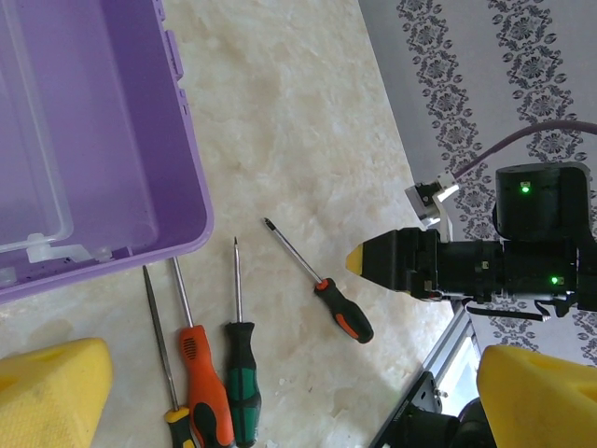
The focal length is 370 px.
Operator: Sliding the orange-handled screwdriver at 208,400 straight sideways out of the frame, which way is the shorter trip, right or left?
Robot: left
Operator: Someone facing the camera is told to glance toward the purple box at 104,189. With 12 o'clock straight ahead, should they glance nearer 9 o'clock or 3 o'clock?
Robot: 3 o'clock
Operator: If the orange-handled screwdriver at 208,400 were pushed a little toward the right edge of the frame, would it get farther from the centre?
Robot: no
